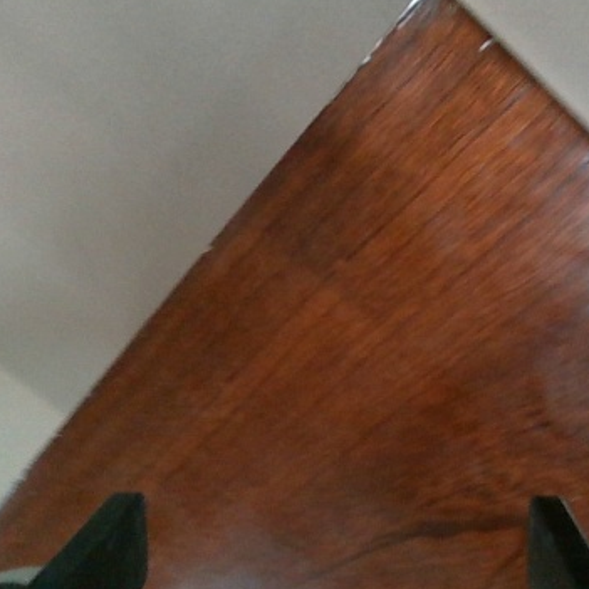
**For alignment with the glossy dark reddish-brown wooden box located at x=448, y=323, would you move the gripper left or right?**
Right, as far as I can tell.

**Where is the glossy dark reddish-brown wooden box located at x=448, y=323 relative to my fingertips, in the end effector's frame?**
Shift 0.035m to the right, 0.043m up and 0.065m forward.

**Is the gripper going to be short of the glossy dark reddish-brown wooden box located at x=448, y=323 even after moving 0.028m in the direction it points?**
yes

